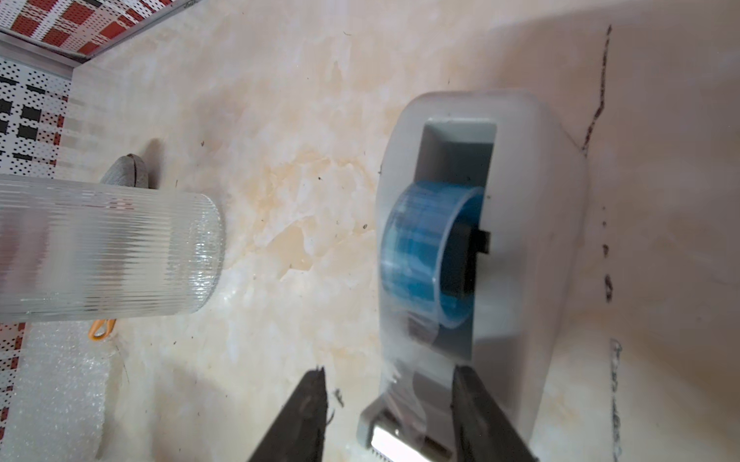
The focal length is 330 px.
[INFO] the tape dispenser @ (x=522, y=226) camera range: 3.3 inches.
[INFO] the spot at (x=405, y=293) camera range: 3.7 inches.
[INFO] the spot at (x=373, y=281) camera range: 6.6 inches.
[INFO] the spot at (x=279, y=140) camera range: 8.8 inches.
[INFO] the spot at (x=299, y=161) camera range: 8.2 inches.
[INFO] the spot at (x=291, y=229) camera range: 8.2 inches.
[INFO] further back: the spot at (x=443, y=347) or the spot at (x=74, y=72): The spot at (x=74, y=72).
